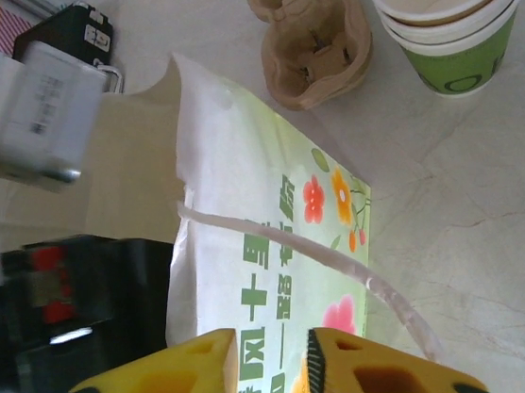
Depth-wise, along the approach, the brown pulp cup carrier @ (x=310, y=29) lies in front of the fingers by 34.4 cm.
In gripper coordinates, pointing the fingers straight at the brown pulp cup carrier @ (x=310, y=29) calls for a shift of 4.0 cm right and 7.0 cm up.
